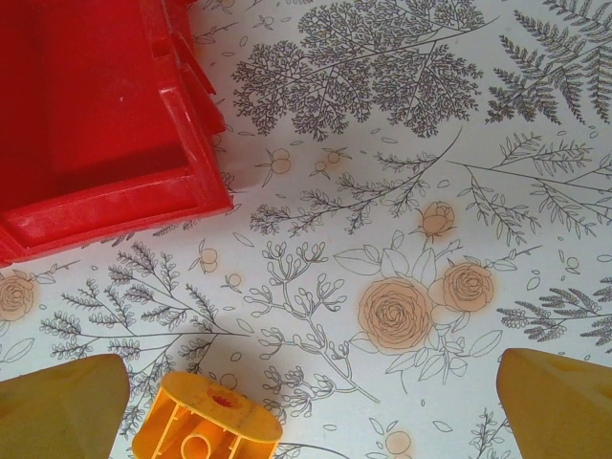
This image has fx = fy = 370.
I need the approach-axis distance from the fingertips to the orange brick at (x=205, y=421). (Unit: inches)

About 1.8 inches, forward only.

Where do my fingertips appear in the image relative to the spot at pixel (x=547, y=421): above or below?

The fingertips appear above the spot at pixel (x=547, y=421) in the image.

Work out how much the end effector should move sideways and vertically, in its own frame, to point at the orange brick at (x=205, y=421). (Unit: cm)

Shift 4.8 centimeters to the left and 7.8 centimeters down.

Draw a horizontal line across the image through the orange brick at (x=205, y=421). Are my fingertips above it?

Yes.

